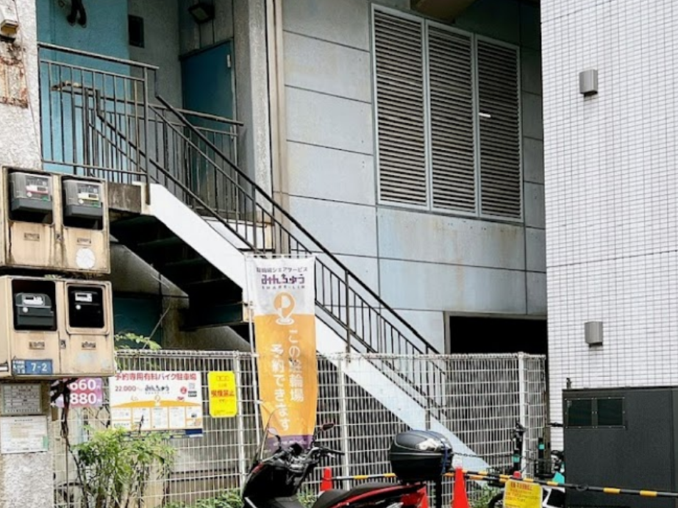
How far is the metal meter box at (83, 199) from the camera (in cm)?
581.6
